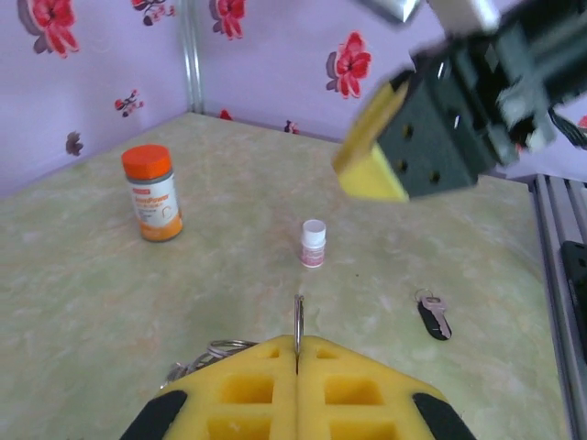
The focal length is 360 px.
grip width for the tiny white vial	1.0 inches
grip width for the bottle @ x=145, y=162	1.9 inches
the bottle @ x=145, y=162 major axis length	4.6 inches
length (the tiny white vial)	2.2 inches
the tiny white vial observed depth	15.6 inches
